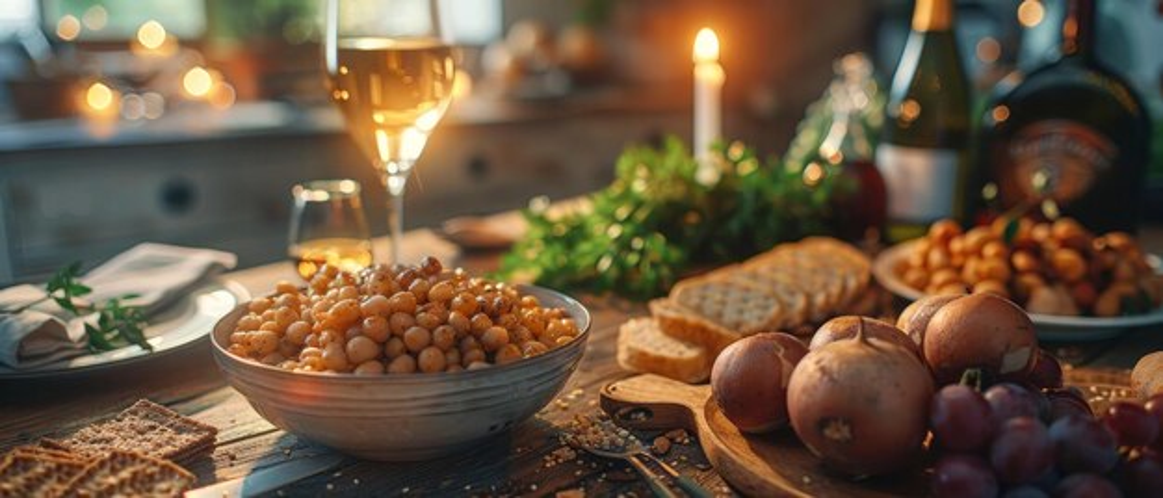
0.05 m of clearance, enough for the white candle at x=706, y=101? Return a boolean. True
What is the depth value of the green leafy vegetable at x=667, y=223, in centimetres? Close to 118.1 cm.
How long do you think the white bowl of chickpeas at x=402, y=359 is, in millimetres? It's 175 mm long.
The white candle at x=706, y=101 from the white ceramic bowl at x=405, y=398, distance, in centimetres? Roughly 63.2 cm in a straight line.
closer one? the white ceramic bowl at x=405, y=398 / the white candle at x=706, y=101 The white ceramic bowl, it seems.
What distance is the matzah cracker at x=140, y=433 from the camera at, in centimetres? About 76.9 cm from the camera.
